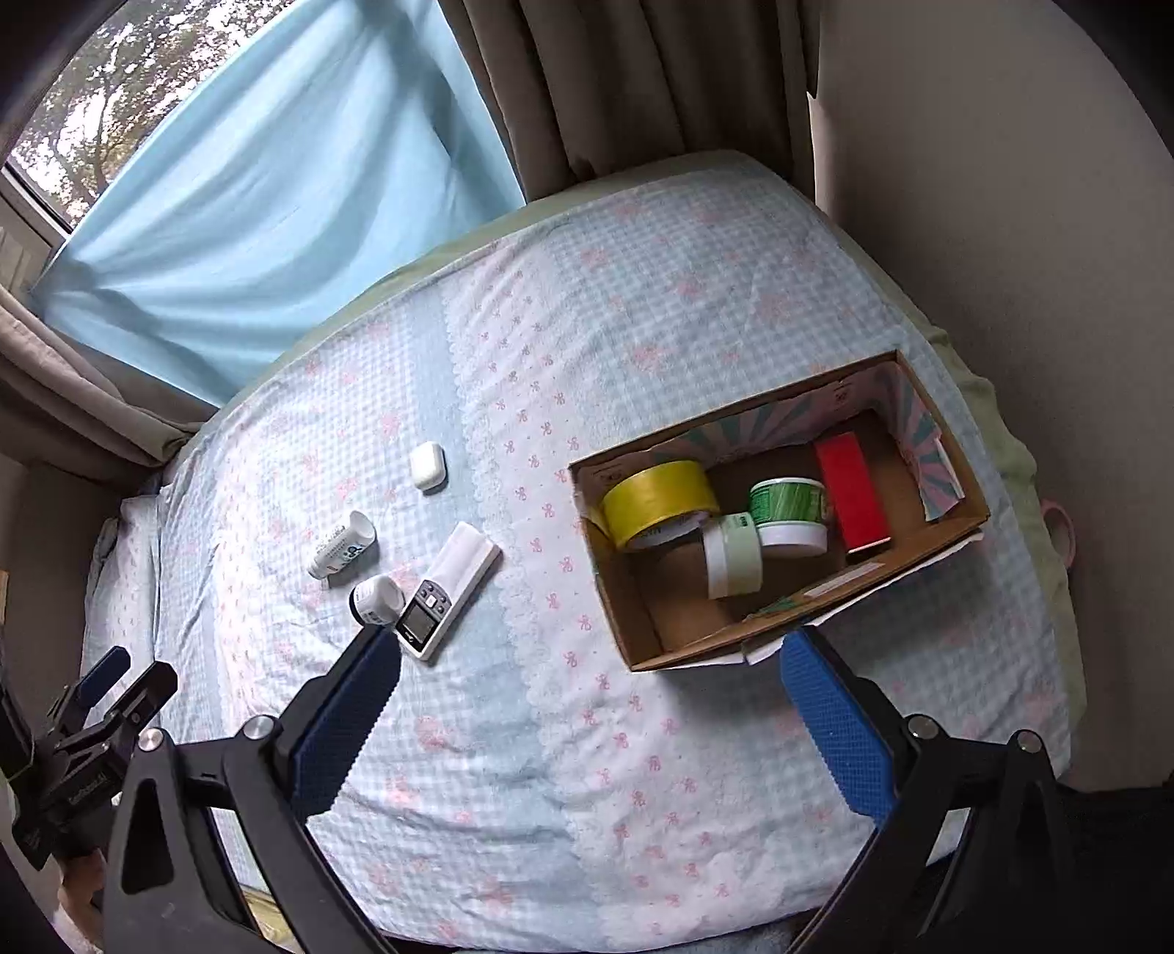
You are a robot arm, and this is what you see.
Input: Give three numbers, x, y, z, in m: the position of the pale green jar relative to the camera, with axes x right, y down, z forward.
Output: (0.116, 0.050, 0.340)
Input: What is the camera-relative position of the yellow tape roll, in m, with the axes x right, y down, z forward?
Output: (0.054, 0.001, 0.344)
